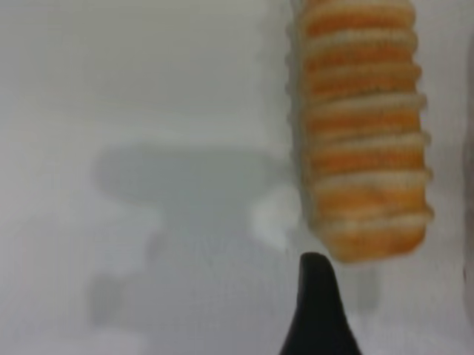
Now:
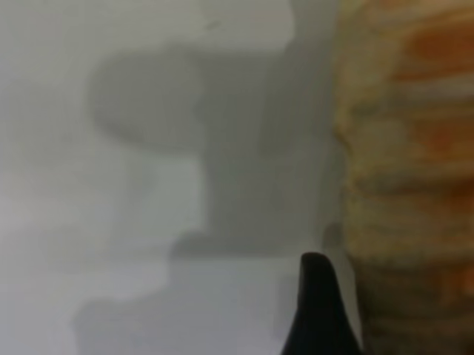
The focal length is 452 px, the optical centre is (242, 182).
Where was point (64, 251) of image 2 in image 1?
[196, 132]
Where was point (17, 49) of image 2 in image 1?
[184, 20]
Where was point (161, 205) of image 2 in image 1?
[251, 112]
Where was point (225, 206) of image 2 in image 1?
[287, 117]
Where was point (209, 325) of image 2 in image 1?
[273, 185]
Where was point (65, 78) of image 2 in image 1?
[208, 37]
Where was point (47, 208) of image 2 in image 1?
[190, 107]
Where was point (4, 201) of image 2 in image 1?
[168, 100]
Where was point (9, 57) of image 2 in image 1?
[180, 23]
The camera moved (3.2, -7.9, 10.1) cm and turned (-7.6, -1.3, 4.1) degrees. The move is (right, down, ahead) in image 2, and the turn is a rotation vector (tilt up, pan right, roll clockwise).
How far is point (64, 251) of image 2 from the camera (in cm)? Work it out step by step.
In image 1: (196, 132)
Lens distortion: small
With the camera's turn undone = (196, 132) rotated by (7.6, 1.3, -4.1) degrees = (200, 73)
Shift in y = 73 - 251 = -178 px
Pixels from centre = 73 - 182 = -109 px
Depth = (focal length * move down - pixels from centre * move ahead) / shift = (452 * (-7.9) - (-109) * 10.1) / (-178) = (-3570.8 - (-1100.9)) / (-178) = -2469.9 / (-178) = 13.9 cm
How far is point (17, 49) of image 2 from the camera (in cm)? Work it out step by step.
In image 1: (184, 20)
Lens distortion: small
With the camera's turn undone = (184, 20) rotated by (7.6, 1.3, -4.1) degrees = (177, -46)
Shift in x = 177 - 17 = 160 px
Pixels from centre = 177 - 242 = -65 px
Depth = (focal length * move right - pixels from centre * move ahead) / shift = (452 * 3.2 - (-65) * 10.1) / 160 = (1446.4 - (-656.5)) / 160 = 2102.9 / 160 = 13.1 cm
